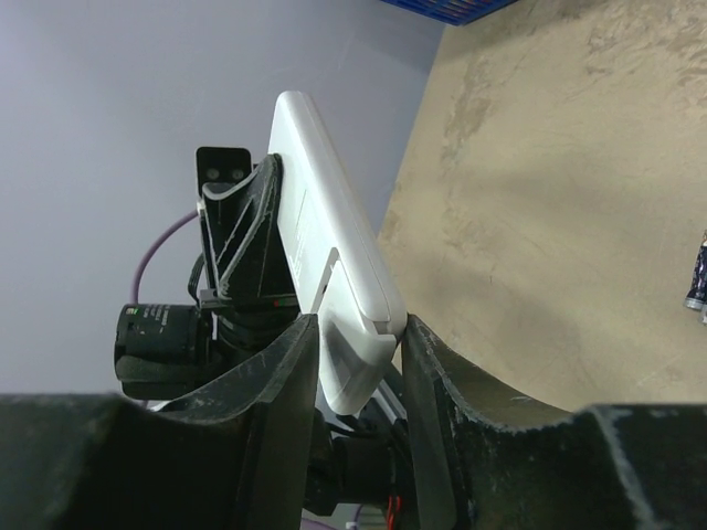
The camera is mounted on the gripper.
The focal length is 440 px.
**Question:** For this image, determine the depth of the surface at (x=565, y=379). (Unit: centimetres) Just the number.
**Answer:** 29.4

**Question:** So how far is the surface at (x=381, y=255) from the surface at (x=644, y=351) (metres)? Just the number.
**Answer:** 0.198

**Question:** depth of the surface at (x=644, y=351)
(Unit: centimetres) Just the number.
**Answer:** 24.8

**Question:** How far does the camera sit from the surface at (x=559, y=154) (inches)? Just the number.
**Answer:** 13.6

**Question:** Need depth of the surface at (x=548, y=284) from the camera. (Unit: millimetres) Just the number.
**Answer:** 326

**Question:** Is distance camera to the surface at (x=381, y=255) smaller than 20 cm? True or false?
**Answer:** true

